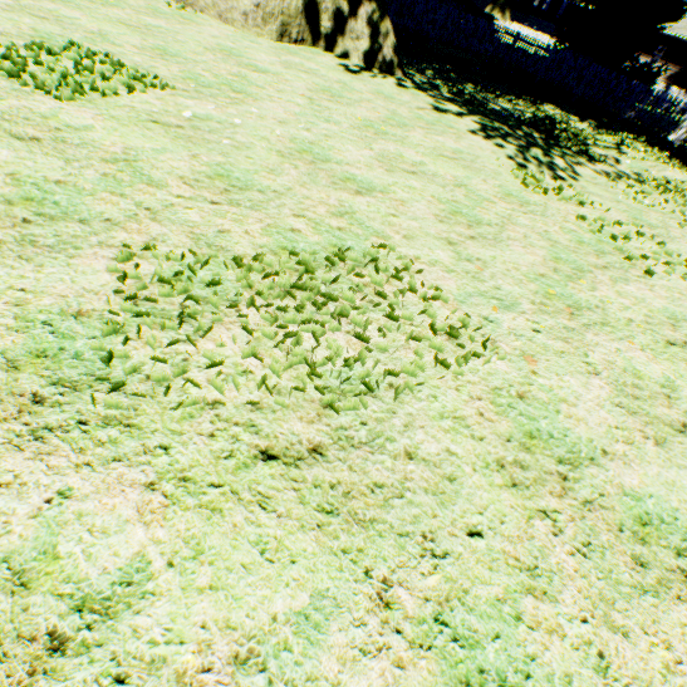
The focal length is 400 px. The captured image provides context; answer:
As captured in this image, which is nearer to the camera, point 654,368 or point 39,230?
point 39,230

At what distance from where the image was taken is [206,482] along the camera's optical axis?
1809 millimetres

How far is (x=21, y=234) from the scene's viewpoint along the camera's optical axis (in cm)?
258

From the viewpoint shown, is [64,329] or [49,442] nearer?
[49,442]

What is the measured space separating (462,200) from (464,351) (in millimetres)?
2870

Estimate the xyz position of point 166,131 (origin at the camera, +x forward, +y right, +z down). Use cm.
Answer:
(415, -183, -221)

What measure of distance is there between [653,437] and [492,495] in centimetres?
154

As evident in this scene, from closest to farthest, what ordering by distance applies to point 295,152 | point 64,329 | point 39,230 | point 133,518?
point 133,518
point 64,329
point 39,230
point 295,152

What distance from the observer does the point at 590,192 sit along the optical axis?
23.7 ft

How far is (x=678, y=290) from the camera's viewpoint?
4789mm

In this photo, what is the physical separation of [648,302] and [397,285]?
10.2 feet

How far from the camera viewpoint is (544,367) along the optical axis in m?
3.03

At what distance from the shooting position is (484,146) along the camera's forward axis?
7.22 metres

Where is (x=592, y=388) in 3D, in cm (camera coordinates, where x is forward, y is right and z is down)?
(299, 188, 34)

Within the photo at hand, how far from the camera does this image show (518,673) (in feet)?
5.27

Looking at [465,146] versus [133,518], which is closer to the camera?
[133,518]

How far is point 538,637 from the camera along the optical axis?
172cm

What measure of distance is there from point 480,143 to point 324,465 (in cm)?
729

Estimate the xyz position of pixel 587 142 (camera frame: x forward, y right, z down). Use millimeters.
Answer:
(11823, 7397, -6111)

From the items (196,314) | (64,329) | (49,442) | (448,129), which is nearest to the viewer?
(49,442)

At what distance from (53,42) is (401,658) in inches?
287

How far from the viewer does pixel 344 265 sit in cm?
325

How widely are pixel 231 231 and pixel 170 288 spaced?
3.00 feet
